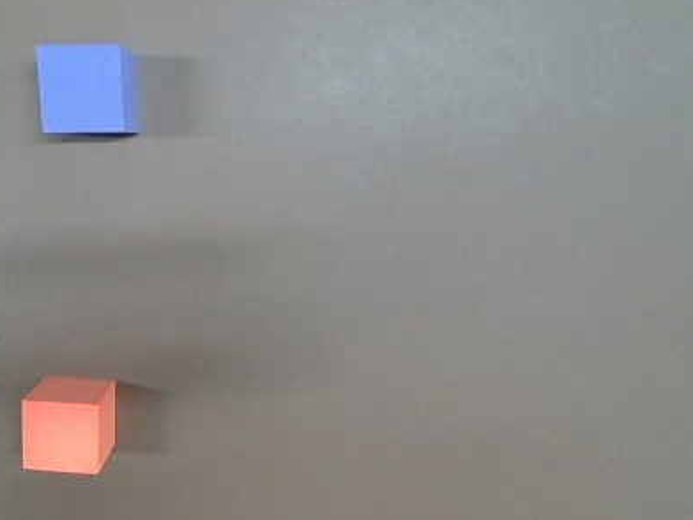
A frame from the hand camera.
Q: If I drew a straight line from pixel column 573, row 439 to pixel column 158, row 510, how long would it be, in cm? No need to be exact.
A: around 38 cm
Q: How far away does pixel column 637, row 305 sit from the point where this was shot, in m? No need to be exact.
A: around 0.61 m
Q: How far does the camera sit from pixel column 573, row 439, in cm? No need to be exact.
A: around 62 cm
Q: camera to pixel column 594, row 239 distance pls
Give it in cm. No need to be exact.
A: around 59 cm
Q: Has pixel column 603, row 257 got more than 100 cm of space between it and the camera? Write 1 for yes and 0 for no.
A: 0
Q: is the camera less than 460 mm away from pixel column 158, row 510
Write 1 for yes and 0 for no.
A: 0
